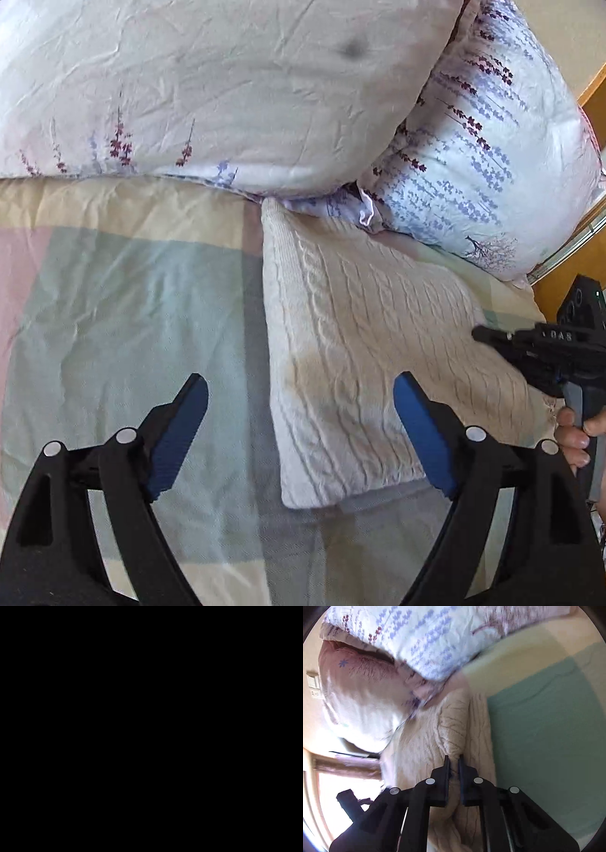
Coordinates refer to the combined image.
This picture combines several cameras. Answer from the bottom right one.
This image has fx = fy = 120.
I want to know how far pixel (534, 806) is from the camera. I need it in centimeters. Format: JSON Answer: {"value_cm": 5.1}
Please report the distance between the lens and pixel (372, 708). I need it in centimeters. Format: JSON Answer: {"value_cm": 24.4}
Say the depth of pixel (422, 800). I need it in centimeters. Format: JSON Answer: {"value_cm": 6.1}
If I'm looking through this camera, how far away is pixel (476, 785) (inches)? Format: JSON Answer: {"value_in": 3.1}
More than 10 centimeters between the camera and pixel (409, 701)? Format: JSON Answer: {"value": true}
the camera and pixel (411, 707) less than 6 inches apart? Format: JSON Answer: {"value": false}
